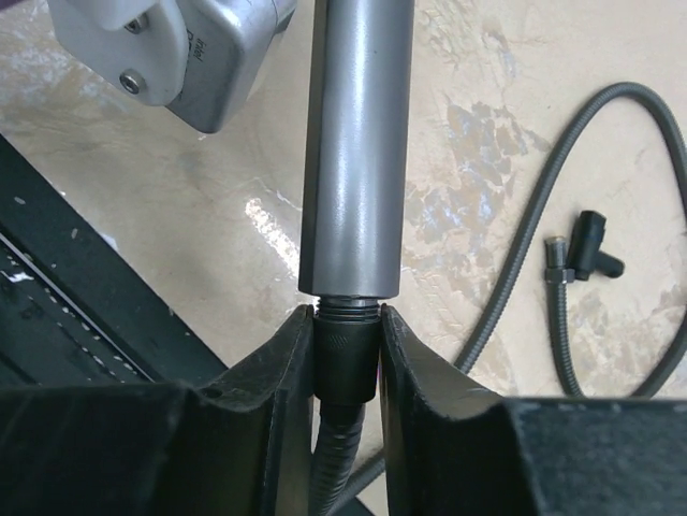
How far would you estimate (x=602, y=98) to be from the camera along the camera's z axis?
1.316ft

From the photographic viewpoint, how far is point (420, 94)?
0.339 metres

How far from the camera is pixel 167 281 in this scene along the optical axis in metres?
0.270

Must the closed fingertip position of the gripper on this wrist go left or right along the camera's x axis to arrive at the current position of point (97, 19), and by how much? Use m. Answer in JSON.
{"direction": "left", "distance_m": 0.047}

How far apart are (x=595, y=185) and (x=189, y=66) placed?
1.405 feet

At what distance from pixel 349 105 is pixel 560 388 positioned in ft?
1.257

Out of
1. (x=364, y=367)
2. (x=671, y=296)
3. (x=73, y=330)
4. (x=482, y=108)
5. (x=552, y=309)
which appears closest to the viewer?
(x=364, y=367)

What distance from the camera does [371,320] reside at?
130 mm

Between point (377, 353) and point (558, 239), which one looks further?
point (558, 239)

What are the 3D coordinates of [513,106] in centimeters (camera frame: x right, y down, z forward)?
(14.5, -14.1, 37.5)

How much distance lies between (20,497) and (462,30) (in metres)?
0.405

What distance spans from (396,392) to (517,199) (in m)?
0.344

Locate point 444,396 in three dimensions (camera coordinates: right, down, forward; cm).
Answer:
(1.6, 2.3, 7.3)

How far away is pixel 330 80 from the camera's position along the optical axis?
12.5 centimetres

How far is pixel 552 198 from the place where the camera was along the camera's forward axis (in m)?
0.395

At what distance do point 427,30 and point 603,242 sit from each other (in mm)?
268

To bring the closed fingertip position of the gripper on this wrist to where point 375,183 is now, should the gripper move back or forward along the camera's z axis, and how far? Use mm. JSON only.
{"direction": "back", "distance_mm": 24}

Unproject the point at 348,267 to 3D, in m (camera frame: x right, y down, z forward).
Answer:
(-0.001, 0.001, 0.124)

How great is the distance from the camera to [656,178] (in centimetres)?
45.2

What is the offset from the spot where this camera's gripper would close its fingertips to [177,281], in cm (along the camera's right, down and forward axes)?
(-11.2, -0.7, 12.3)

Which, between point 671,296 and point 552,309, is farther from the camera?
point 671,296

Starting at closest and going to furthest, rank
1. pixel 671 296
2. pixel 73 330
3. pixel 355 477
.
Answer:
pixel 73 330 → pixel 355 477 → pixel 671 296

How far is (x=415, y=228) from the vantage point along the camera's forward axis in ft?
1.115

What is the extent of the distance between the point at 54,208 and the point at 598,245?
0.431 m

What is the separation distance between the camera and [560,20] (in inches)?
15.57

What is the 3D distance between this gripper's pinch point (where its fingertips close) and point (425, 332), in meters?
0.208
